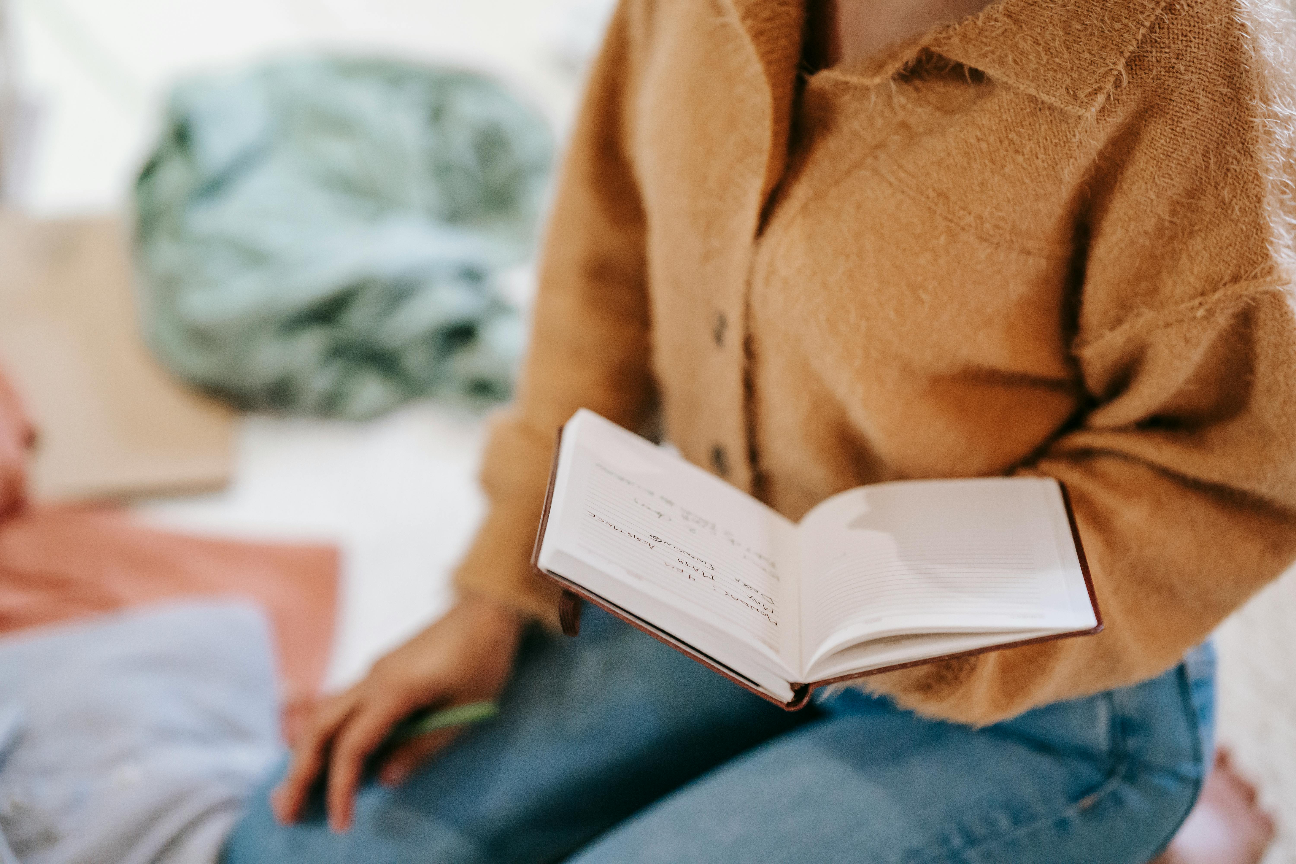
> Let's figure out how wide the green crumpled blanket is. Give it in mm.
440 mm.
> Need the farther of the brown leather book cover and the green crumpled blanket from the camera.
The green crumpled blanket.
